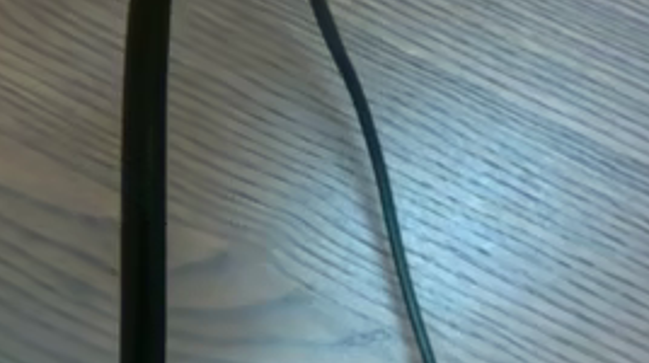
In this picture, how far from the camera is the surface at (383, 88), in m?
0.28 m

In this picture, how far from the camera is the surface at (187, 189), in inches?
11 in

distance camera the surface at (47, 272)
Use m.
0.27 m

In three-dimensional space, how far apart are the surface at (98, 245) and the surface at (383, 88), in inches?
5 in

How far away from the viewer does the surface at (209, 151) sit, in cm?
28 cm

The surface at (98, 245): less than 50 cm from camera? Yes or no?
yes

